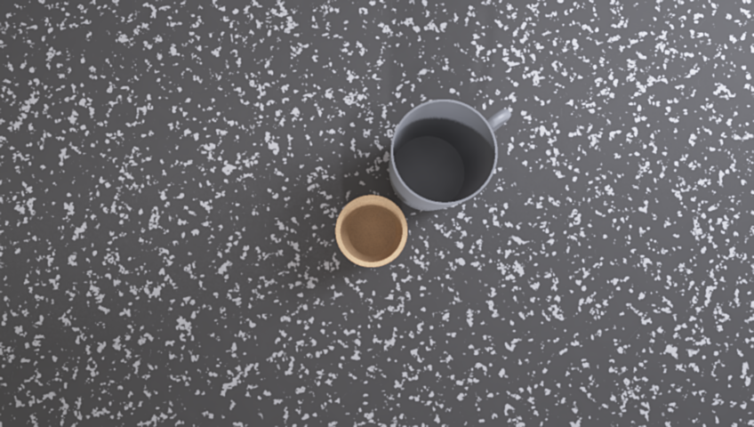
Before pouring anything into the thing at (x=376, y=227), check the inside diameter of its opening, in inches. 2.3 inches
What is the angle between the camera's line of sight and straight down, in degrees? 4 degrees
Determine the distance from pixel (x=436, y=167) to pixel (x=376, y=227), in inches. 3.7 inches
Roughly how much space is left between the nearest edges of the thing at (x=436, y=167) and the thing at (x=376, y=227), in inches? 0.4 inches
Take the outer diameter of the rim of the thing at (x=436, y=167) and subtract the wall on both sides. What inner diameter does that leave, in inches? 3.4 inches
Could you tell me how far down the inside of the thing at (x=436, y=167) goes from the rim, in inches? 4.0 inches
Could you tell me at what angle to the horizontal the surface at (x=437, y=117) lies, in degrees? 89 degrees
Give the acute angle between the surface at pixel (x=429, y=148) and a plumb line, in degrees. 90 degrees
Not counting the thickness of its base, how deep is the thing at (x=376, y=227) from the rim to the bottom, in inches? 1.8 inches
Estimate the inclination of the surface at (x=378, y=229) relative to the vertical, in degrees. 90 degrees
